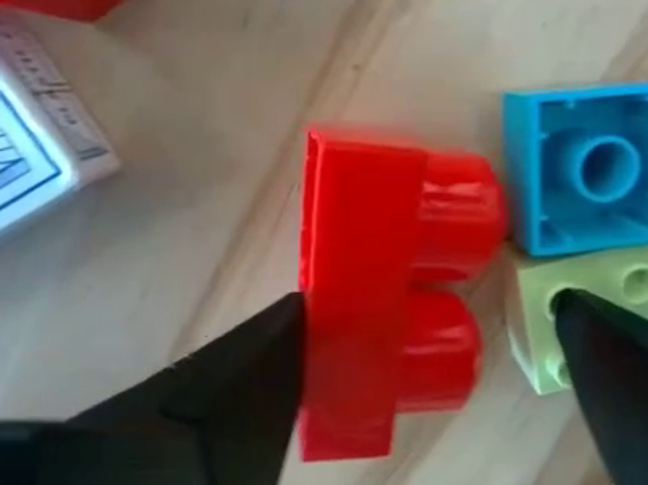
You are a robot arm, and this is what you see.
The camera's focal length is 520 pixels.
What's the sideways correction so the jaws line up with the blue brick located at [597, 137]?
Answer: Right by 2.7 cm.
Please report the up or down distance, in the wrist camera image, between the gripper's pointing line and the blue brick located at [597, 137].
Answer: Up by 3.7 cm.
